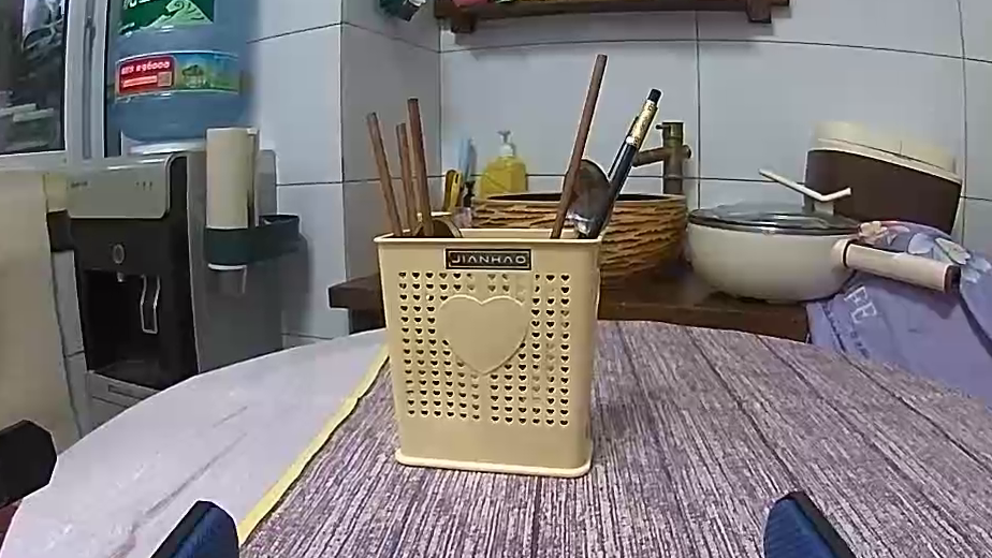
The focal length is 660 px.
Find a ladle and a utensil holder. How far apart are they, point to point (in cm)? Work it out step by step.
Ladle: at (591, 191), depth ≈ 42.2 cm
Utensil holder: at (492, 353), depth ≈ 41.2 cm
Gap across the image ≈ 12.2 cm
Depth gap = 42.2 − 41.2 = 1.0 cm
Distance = √(gap across the image² + depth gap²) = √(12.2² + 1.0²) = 12.2 cm
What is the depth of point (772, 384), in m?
0.582
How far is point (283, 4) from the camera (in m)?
1.131
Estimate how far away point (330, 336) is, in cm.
124.2
